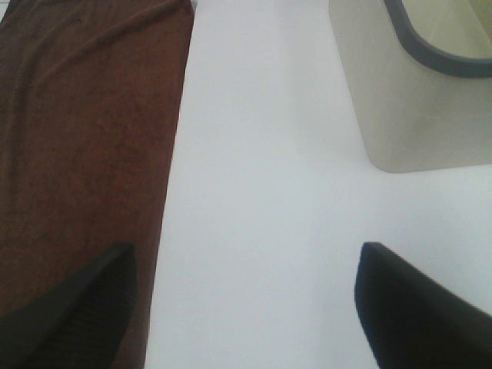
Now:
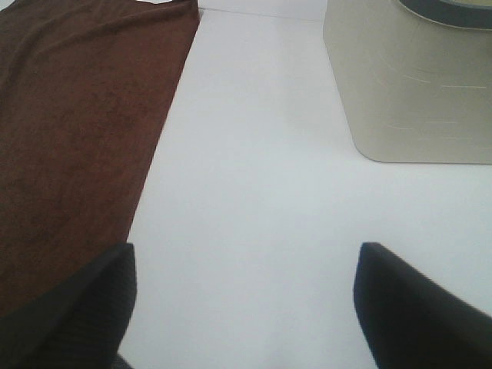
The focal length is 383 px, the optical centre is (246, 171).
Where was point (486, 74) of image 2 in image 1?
out of view
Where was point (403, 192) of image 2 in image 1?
[416, 207]
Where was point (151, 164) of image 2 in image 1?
[165, 203]
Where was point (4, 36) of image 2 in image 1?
[2, 66]
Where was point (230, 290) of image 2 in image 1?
[252, 332]
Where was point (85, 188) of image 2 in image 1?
[108, 237]
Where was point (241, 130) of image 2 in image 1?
[249, 151]
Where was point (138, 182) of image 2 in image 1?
[156, 224]
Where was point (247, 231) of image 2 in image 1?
[263, 267]
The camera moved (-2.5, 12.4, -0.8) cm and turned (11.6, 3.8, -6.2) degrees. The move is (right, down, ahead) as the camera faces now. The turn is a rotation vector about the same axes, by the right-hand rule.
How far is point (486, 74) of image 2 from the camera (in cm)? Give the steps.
Same point in image 1: out of view, so can't triangulate
Estimated depth ~ 36.3 cm
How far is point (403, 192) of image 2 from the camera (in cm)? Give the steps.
Same point in image 1: (416, 207)
Lens distortion: small
Without the rotation = (416, 207) rotated by (-11.6, -3.8, 6.2) degrees = (384, 303)
Shift in y = 303 - 192 = 111 px
Pixels from centre = 303 - 171 = 132 px
Depth = (focal length * move down - pixels from centre * move ahead) / shift = (383 * 12.4 - 132 * (-0.8)) / 111 = (4749.2 - (-105.6)) / 111 = 4854.8 / 111 = 43.7 cm
